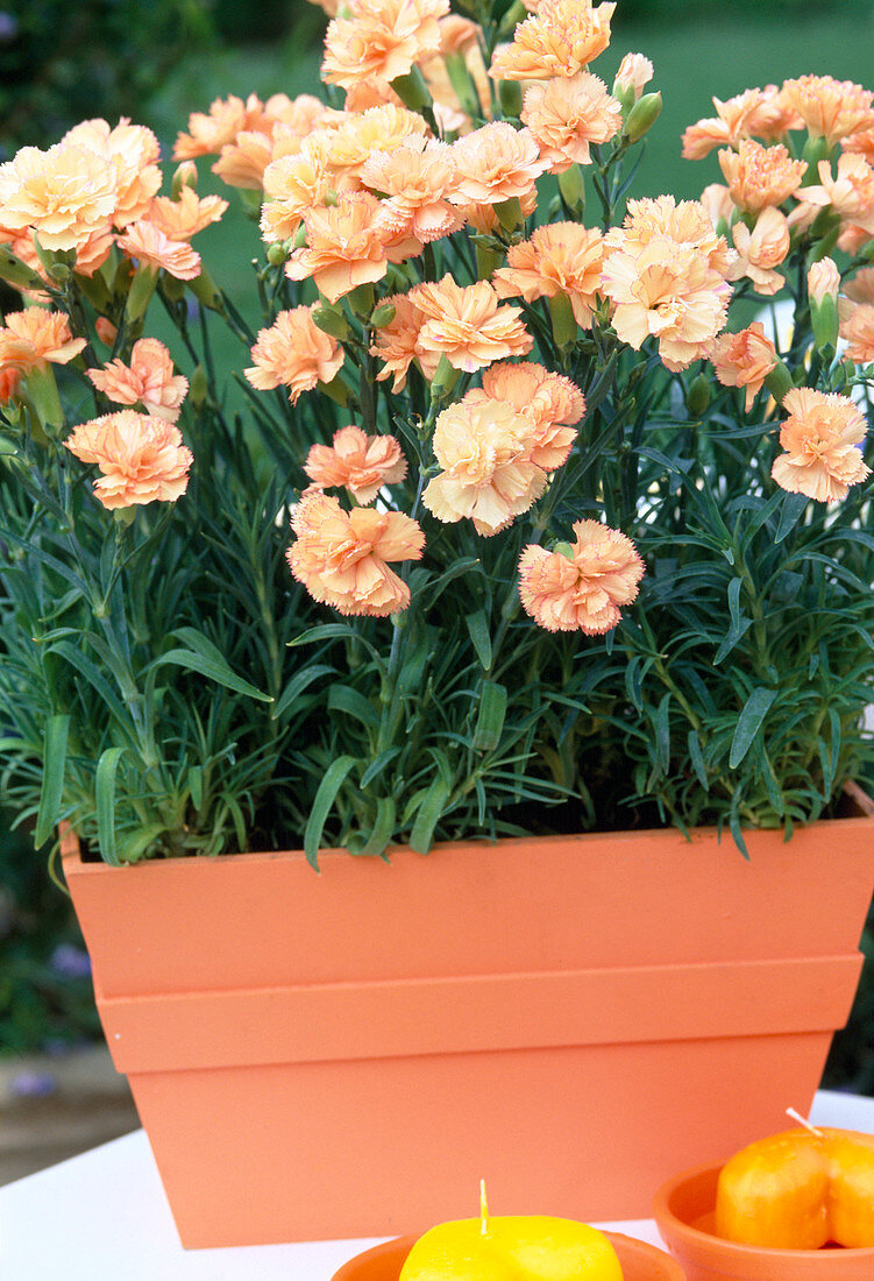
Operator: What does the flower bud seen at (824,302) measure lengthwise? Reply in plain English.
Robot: Best guess, 1.3 in.
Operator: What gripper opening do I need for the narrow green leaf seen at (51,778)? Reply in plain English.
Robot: Maybe 0.3 in.
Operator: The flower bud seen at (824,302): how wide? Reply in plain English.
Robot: Close to 0.4 in.
